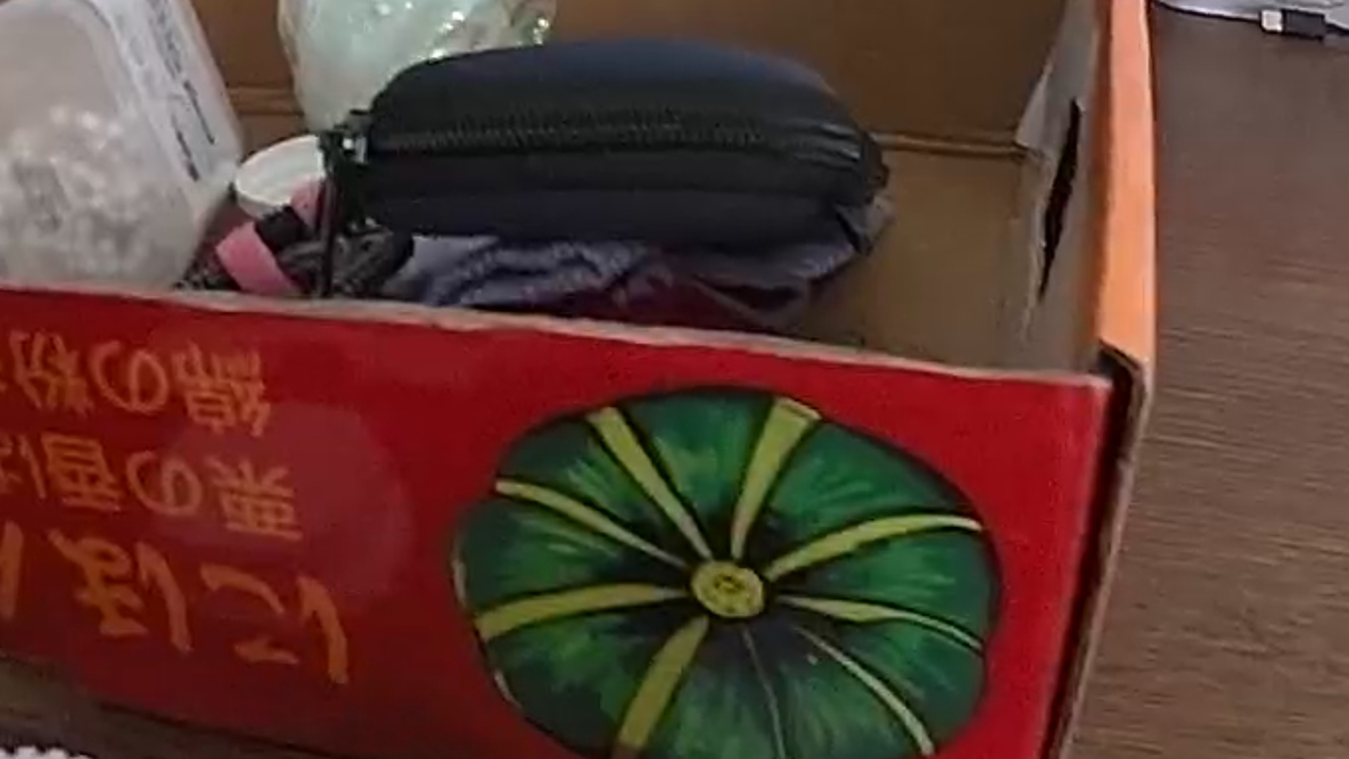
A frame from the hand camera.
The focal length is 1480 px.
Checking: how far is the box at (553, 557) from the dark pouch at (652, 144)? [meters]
0.061 meters
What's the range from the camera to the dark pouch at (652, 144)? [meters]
The camera is 0.187 meters from the dark pouch at (652, 144).
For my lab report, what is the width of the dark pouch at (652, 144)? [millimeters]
27 millimeters, roughly.
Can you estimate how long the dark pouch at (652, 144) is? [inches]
Probably 2.9 inches.
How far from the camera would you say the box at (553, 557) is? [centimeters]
Its depth is about 15.7 centimeters.
